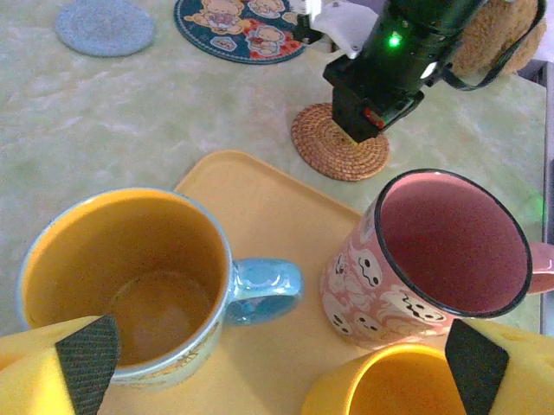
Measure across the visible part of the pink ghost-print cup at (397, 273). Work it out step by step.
Real size ≈ 13.7 cm
Edges: (324, 312), (510, 213)
Apparent size = √((510 − 324)² + (312 − 213)²) = 211 px
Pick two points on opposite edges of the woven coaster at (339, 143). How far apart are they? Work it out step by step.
Real size ≈ 10.5 cm
Edges: (293, 120), (381, 169)
Apparent size = √((381 − 293)² + (169 − 120)²) = 101 px
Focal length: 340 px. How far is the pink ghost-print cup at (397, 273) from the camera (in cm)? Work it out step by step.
Distance from the camera = focal length × real size / apparent size = 340 × 13.7 / 211 = 22.1 cm
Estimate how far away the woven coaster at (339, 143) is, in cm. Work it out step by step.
Distance from the camera = focal length × real size / apparent size = 340 × 10.5 / 101 = 35.3 cm
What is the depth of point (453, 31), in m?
0.217
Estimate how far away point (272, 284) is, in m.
0.167
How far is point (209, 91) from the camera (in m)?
0.372
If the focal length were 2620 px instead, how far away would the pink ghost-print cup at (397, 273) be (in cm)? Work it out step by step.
Distance from the camera = focal length × real size / apparent size = 2620 × 13.7 / 211 = 170.1 cm
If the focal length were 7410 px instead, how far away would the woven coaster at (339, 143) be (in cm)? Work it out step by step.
Distance from the camera = focal length × real size / apparent size = 7410 × 10.5 / 101 = 770.3 cm
